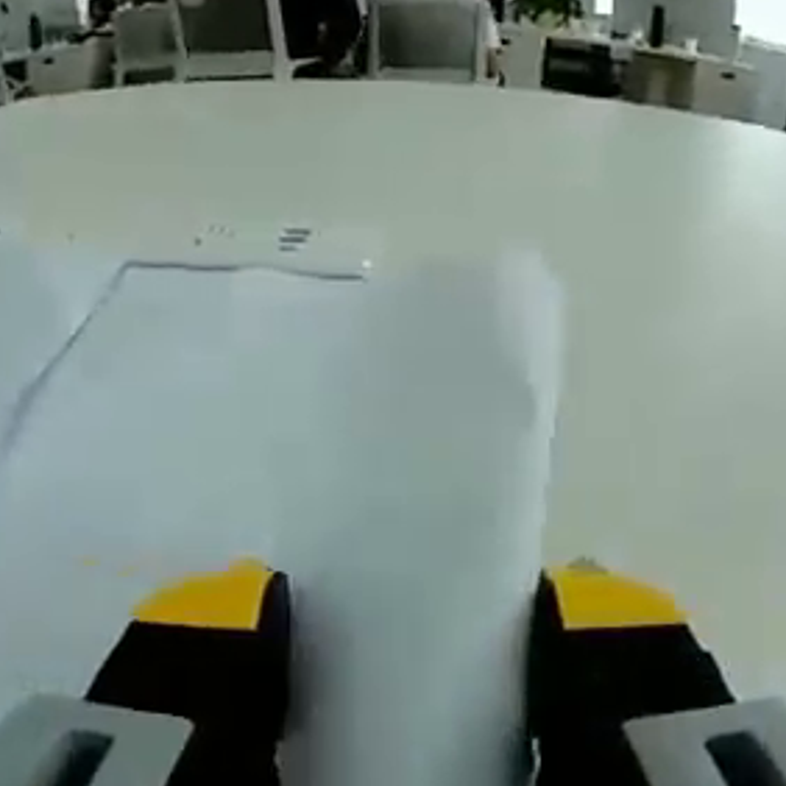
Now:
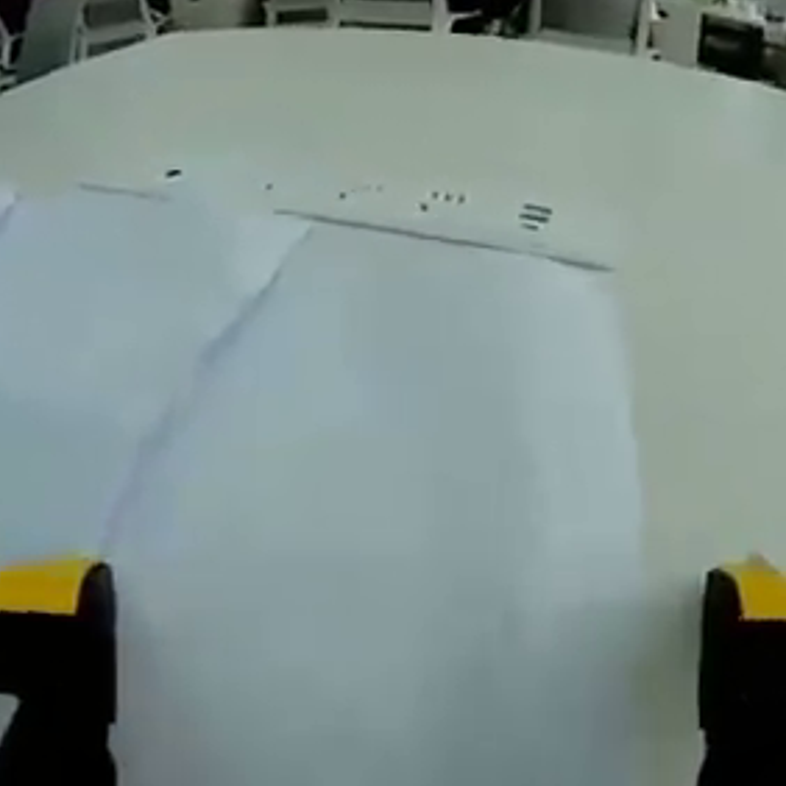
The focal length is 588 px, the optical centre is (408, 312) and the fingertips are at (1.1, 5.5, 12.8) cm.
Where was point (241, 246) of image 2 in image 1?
[57, 292]
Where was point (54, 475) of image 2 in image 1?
out of view
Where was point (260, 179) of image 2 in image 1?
[66, 230]
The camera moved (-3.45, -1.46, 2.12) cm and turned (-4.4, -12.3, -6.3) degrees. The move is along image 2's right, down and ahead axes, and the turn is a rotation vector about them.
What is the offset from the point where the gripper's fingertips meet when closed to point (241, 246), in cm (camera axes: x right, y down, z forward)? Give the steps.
Match in image 1: (57, 292)
Lens distortion: too large to triangulate
Depth ≈ 24.1 cm
Right of the camera ≈ -7.1 cm
Down from the camera ≈ -2.8 cm
Offset = (right, down, depth) - fingertips = (-7.1, -2.8, 24.1) - (1.1, 5.5, 12.8) = (-8.2, -8.3, 11.3) cm
Between the fingers? no
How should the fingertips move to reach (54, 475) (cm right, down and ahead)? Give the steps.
Match in image 1: out of view, so can't triangulate
Depth ≈ 13.6 cm
Right of the camera ≈ -9.7 cm
Down from the camera ≈ 4.5 cm
Offset = (right, down, depth) - fingertips = (-9.7, 4.5, 13.6) - (1.1, 5.5, 12.8) = (-10.8, -1.0, 0.8) cm
Between the fingers? no
